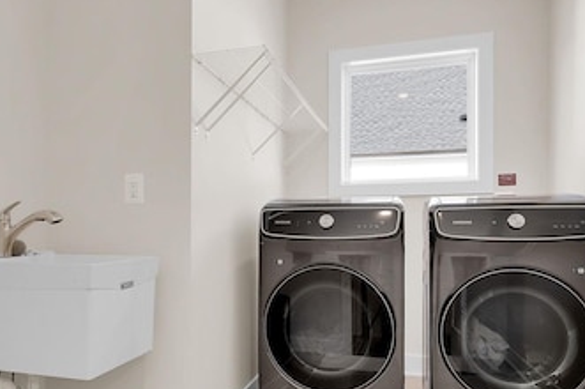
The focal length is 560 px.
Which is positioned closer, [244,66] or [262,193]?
[244,66]

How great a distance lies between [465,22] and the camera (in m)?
3.50

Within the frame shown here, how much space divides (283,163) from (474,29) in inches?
51.6

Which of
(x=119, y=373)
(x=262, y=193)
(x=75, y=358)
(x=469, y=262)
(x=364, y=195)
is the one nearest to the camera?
(x=75, y=358)

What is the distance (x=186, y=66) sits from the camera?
1.99 meters

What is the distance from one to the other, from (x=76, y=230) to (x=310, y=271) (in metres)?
0.98

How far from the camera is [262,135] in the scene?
298cm

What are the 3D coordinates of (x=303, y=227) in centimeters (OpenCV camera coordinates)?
(3, 14, 241)

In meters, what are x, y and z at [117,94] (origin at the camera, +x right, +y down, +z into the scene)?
(-0.65, -0.37, 2.04)

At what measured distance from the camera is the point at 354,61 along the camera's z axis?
3.59 m

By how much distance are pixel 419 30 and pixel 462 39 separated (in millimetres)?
238

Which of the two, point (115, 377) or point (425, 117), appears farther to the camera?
point (425, 117)

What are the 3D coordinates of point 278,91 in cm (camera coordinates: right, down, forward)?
(-8, -51, 289)

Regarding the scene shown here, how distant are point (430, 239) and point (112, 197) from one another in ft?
4.26

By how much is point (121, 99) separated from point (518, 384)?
1.86 metres

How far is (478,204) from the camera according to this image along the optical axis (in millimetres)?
2380

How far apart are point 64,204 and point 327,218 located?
41.9 inches

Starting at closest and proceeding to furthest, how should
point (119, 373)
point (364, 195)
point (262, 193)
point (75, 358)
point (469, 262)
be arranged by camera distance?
point (75, 358)
point (119, 373)
point (469, 262)
point (262, 193)
point (364, 195)

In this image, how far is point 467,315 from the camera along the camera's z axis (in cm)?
236

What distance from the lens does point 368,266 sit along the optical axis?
2367 millimetres

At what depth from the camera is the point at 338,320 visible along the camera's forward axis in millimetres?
2415

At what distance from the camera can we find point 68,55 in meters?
2.09
